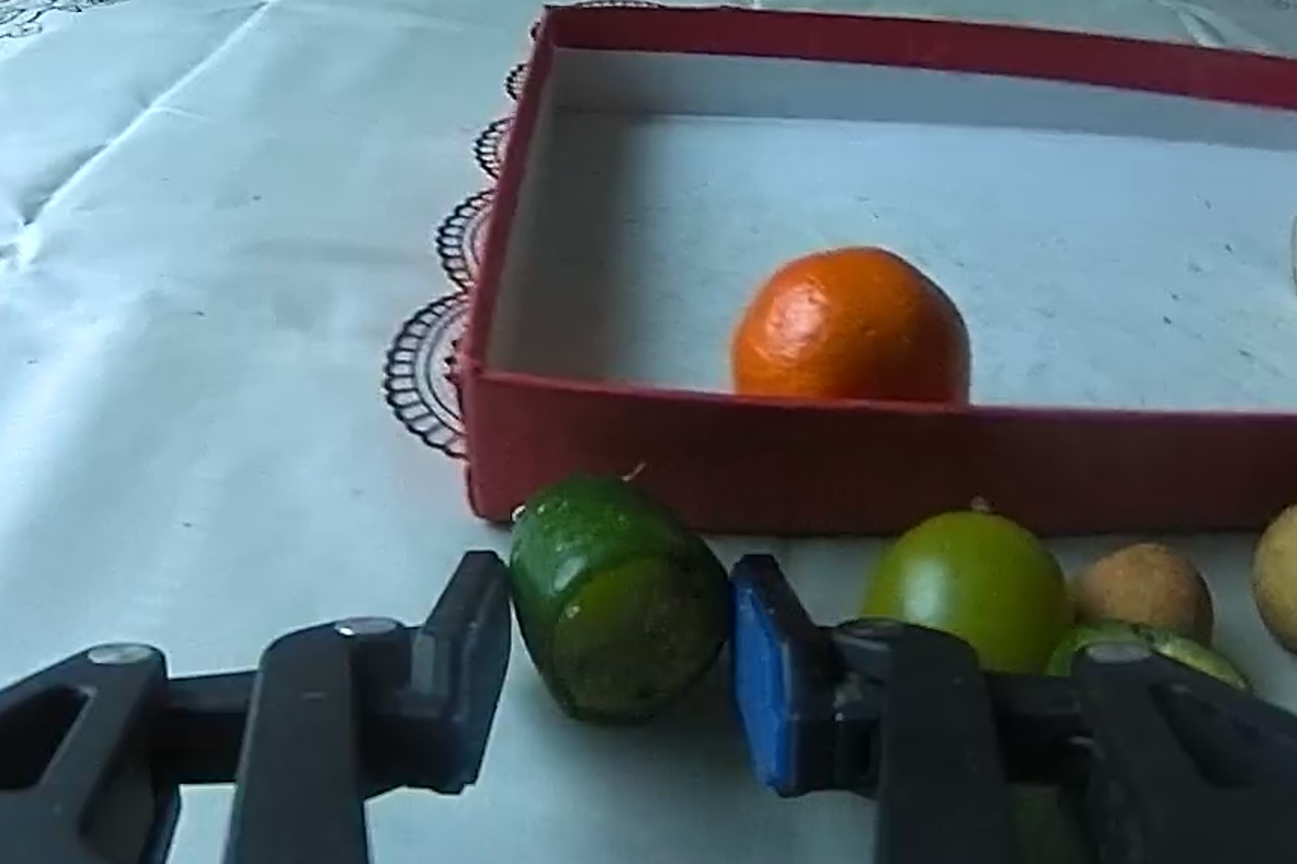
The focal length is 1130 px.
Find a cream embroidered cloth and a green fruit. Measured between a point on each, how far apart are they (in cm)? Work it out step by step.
Cream embroidered cloth: at (30, 310), depth ≈ 25.5 cm
Green fruit: at (618, 597), depth ≈ 14.2 cm
Difference in the image plane ≈ 15.2 cm
Depth difference = 25.5 - 14.2 = 11.3 cm
Straight-line distance = sqrt(difference in the image plane^2 + depth difference^2) = sqrt(15.2^2 + 11.3^2) = 18.9 cm
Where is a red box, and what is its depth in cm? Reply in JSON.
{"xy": [1095, 194], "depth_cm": 32.0}
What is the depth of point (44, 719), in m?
0.08
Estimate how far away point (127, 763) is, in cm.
7.9
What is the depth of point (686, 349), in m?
0.25
